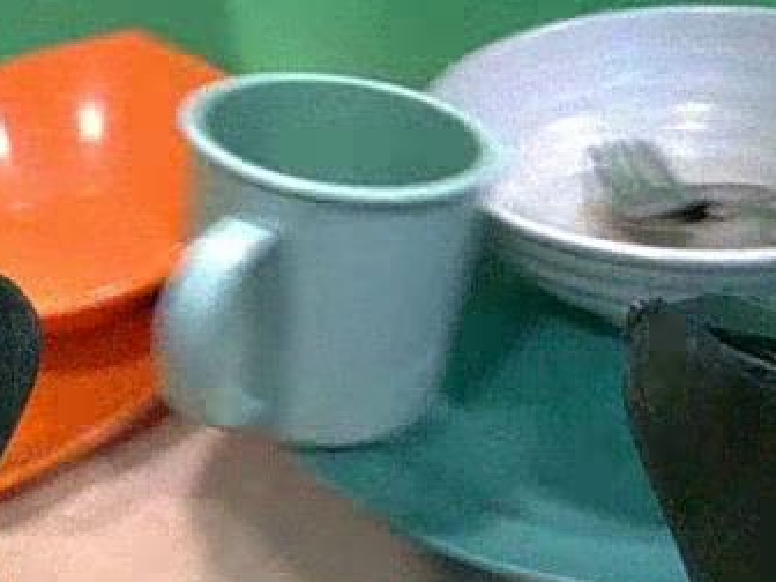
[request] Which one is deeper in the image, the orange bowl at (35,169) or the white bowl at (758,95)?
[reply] orange bowl
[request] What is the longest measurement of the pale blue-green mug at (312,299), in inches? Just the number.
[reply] 4.0
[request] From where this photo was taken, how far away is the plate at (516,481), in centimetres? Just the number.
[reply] 25.6
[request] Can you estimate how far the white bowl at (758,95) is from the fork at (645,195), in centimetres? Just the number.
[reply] 4.9
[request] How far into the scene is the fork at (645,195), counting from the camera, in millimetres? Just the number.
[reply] 320
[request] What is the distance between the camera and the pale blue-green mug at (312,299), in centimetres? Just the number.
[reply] 21.4
